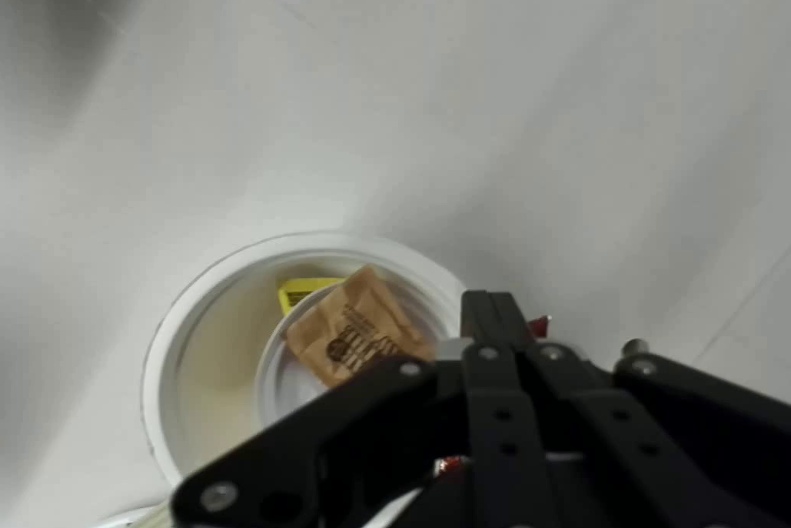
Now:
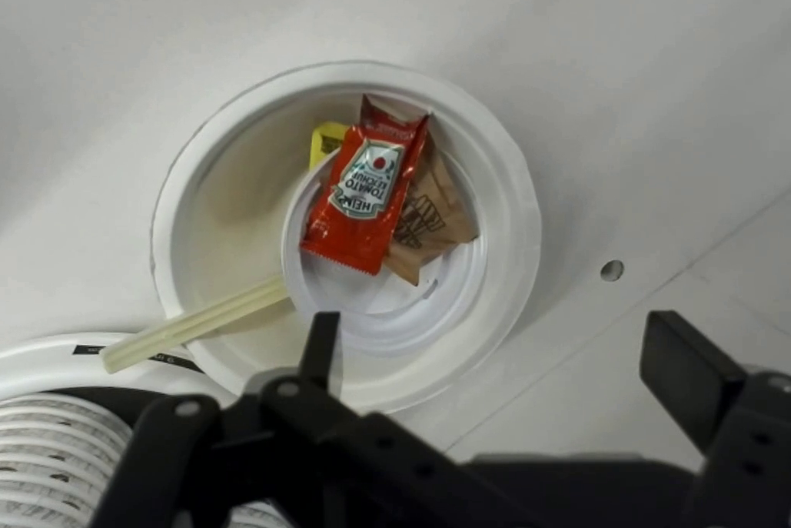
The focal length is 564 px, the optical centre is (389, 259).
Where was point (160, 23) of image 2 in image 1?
[148, 234]
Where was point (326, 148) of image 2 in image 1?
[292, 302]
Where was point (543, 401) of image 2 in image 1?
hidden
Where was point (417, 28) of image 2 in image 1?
[360, 181]
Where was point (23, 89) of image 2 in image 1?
[58, 310]
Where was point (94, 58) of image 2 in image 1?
[105, 274]
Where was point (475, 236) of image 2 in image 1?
hidden
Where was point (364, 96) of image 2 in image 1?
[301, 262]
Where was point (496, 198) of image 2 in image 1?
[456, 322]
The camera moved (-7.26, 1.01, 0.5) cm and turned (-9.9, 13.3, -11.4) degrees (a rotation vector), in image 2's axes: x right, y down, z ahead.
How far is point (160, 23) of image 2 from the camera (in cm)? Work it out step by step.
Same point in image 1: (148, 234)
Lens distortion: small
Without the rotation = (148, 234) rotated by (9.9, -13.3, 11.4) degrees = (-16, 53)
Parallax in x = -16 − 160 = -176 px
Pixels from centre = -16 − 389 = -405 px
Depth = (focal length × move right − pixels from centre × move ahead) ÷ parallax = (564 × (-7.26) − (-405) × 0.5) ÷ (-176) = (-4094.64 − (-202.5)) ÷ (-176) = -3892.14 ÷ (-176) = 22.1 cm
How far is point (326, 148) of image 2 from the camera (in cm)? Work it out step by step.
Same point in image 1: (292, 302)
Lens distortion: small
Without the rotation = (292, 302) rotated by (9.9, -13.3, 11.4) degrees = (151, 169)
Parallax in x = 151 − 326 = -175 px
Pixels from centre = 151 − 389 = -238 px
Depth = (focal length × move right − pixels from centre × move ahead) ÷ parallax = (564 × (-7.26) − (-238) × 0.5) ÷ (-175) = (-4094.64 − (-119)) ÷ (-175) = -3975.64 ÷ (-175) = 22.7 cm
